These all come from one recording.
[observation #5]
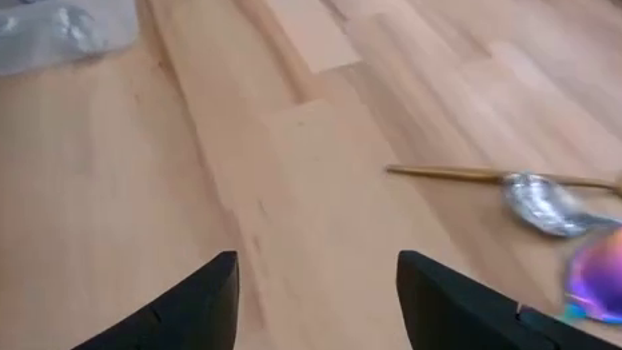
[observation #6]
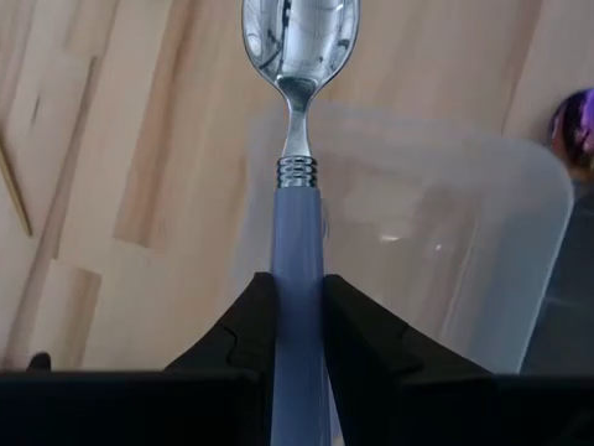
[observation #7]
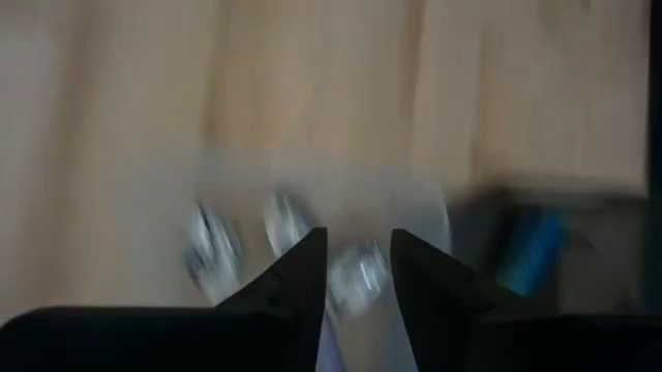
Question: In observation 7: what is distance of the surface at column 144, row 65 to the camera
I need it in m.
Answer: 0.196 m

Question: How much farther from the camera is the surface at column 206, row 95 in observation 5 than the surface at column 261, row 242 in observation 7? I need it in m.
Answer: 0.106 m

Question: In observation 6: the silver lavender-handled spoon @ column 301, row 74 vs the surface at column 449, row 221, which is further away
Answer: The surface at column 449, row 221

